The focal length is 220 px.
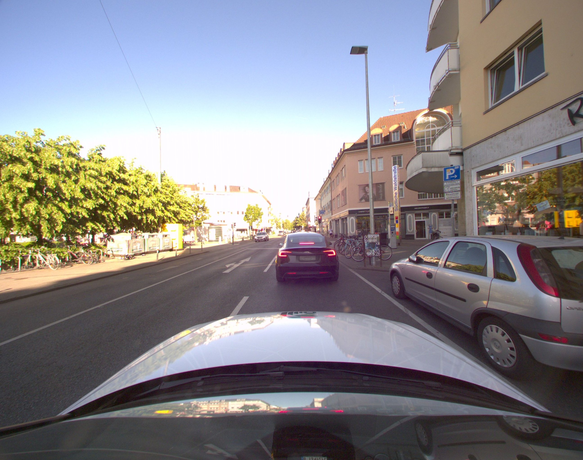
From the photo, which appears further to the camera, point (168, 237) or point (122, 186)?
point (168, 237)

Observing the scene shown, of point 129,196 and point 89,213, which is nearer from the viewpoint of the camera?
point 89,213

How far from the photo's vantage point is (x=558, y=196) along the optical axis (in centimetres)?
854

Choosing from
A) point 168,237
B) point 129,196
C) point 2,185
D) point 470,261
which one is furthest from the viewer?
point 168,237

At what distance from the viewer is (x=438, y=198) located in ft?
78.5

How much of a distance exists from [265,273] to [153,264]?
7.96 metres

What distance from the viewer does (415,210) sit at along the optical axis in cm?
2466

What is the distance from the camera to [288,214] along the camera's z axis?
6499cm

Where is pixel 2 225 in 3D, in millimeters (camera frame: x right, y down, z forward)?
(-12978, -154, 9648)

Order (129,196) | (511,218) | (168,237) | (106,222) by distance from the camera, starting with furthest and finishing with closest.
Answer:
1. (168,237)
2. (129,196)
3. (106,222)
4. (511,218)

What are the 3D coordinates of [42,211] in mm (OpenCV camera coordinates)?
(-11527, -760, 9948)

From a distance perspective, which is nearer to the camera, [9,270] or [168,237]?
[9,270]

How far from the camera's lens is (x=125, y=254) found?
46.1 ft

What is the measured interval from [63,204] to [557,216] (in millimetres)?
19806

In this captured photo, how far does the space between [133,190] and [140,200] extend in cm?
89

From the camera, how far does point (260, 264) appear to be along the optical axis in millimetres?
9969

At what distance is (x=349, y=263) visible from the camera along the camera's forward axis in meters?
9.55

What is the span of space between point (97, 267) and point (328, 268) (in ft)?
39.4

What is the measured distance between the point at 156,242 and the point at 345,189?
72.2ft

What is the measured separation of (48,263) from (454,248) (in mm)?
15796

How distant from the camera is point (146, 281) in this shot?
7.33m

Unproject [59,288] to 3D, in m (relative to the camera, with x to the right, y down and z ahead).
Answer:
(-7.69, 1.93, 7.12)

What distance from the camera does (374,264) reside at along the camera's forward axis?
28.0 feet
